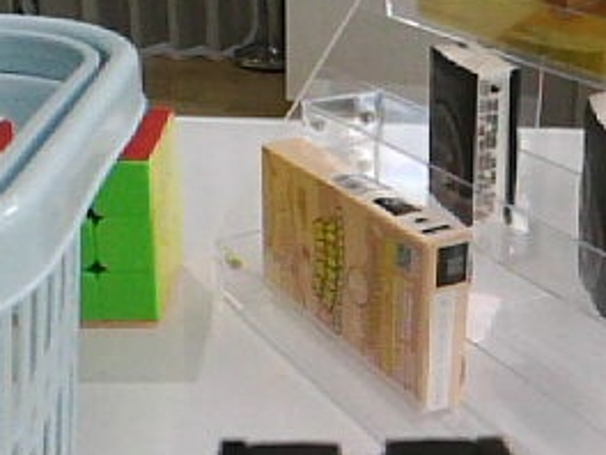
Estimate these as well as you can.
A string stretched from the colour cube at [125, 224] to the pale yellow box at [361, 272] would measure 0.126 m.
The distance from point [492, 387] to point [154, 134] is 0.218 m.
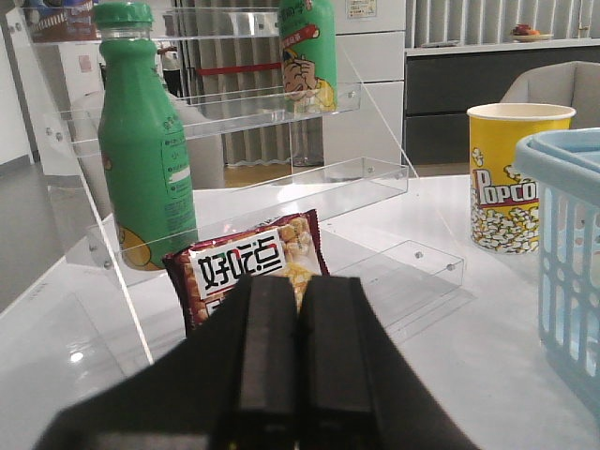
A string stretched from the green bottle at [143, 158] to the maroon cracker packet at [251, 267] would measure 0.118 m.
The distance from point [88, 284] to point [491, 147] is 0.523 m.
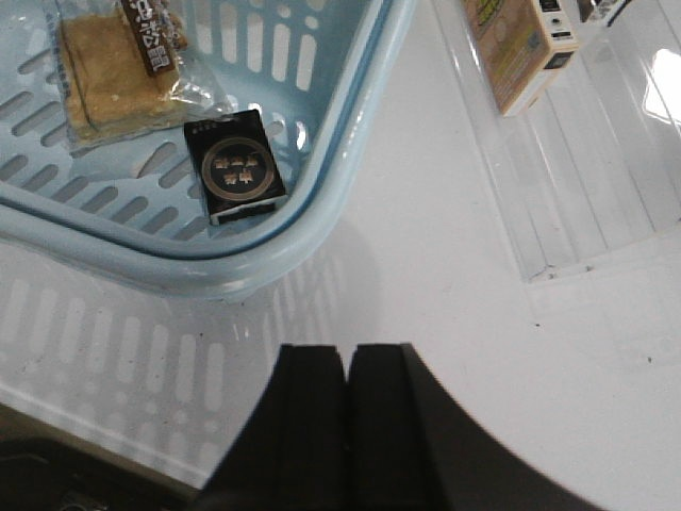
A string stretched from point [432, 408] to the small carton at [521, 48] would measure 0.382 m.
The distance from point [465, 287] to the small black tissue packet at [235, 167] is 0.191 m.
